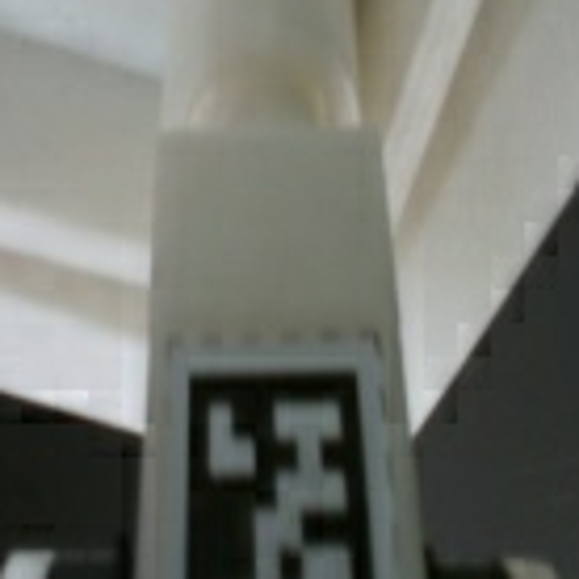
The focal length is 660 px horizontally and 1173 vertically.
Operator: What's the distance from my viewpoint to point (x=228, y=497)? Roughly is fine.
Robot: 7 cm
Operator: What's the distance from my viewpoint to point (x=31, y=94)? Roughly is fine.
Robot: 13 cm
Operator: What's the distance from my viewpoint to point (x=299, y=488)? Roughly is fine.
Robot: 7 cm
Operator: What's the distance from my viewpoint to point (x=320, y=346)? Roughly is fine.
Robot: 8 cm
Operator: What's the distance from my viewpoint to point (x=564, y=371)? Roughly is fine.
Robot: 19 cm
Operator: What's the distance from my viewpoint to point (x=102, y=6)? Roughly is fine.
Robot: 13 cm
